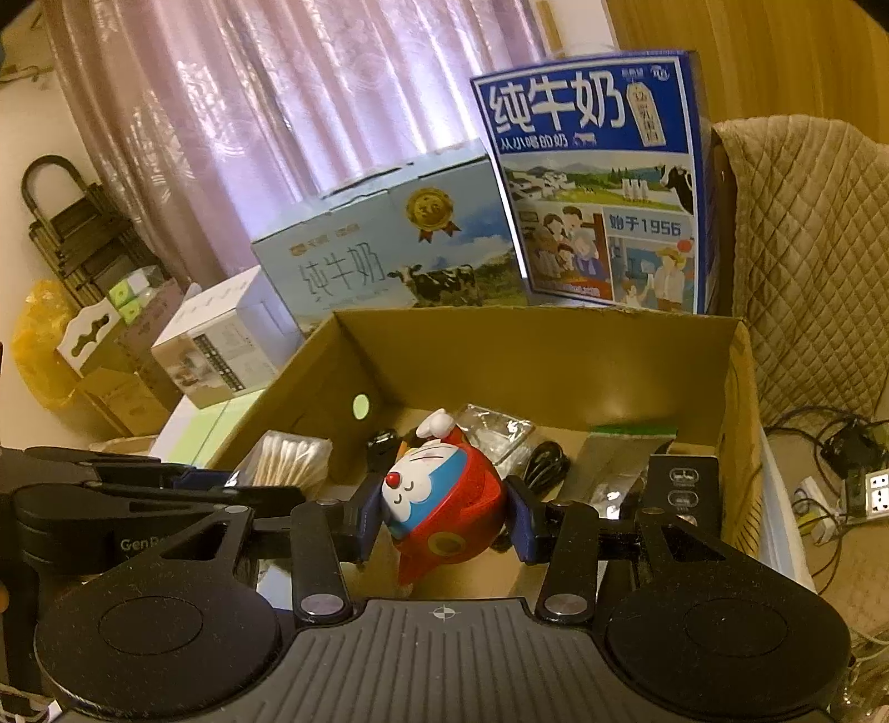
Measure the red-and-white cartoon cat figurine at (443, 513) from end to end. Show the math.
True size ≈ 3.9 cm
Opposite edges: (416, 447), (463, 561)
Size in the image = √((463 − 416)² + (561 − 447)²) = 123 px
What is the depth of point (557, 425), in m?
0.35
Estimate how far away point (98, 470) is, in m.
0.16
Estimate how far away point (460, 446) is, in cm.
12.9
